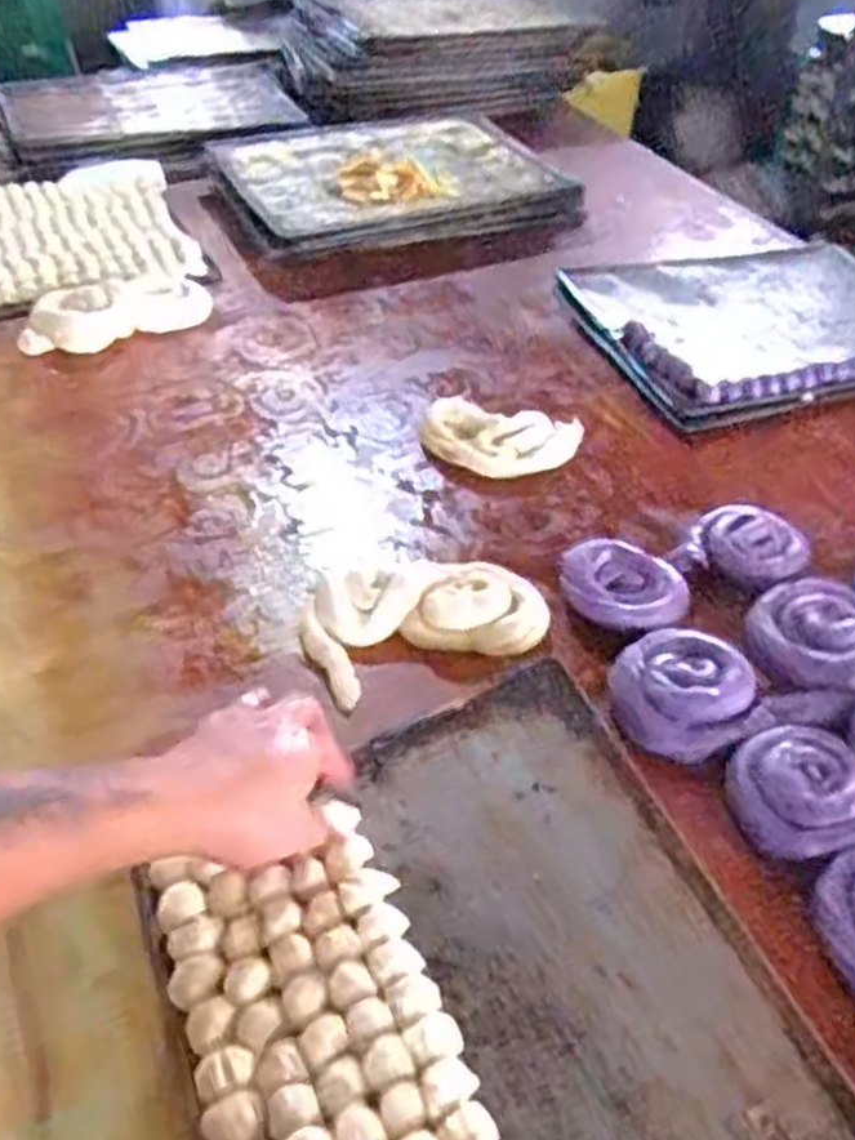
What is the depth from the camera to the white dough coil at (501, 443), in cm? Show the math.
Edge pixels: (419, 426), (575, 455)
True size parallel to the image plane ≈ 16.3 cm
Size in pixels = √((575 − 419)² + (455 − 426)²) = 159 px
Focal length ≈ 980 px
Distance from the camera = focal length × true size / size in pixels = 980 × 16.3 / 159 = 100.5 cm
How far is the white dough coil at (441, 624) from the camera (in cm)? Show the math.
Edge pixels: (306, 656), (530, 581)
True size parallel to the image plane ≈ 19.6 cm
Size in pixels = √((530 − 306)² + (656 − 581)²) = 236 px
Distance from the camera = focal length × true size / size in pixels = 980 × 19.6 / 236 = 81.4 cm
